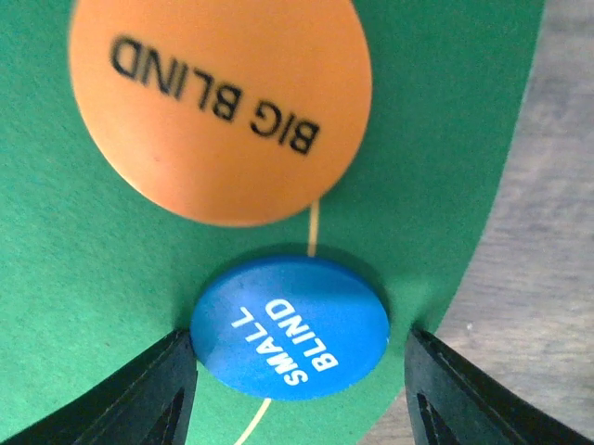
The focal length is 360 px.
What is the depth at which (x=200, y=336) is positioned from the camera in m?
0.089

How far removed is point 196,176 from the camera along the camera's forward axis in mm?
68

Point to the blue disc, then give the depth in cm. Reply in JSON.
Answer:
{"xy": [290, 326], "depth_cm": 8.6}

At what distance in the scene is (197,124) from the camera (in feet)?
0.207

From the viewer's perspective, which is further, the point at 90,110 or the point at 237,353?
the point at 237,353

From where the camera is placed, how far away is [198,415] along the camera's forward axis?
0.370ft

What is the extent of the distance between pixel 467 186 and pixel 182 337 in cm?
7.4

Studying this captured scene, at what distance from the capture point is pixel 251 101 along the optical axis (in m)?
0.061

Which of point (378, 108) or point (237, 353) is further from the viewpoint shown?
point (237, 353)

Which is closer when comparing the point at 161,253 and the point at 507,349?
the point at 161,253

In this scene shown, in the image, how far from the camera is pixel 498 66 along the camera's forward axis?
0.201 ft

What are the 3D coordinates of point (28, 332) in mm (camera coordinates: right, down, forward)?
(-70, 29, 93)

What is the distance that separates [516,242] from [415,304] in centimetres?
2.7

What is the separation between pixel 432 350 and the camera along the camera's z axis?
8.1 cm

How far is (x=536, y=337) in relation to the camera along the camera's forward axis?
0.323 feet

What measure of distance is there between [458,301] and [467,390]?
3.0 cm

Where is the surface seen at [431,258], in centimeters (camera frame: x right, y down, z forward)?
(3.1, 0.8, 8.2)
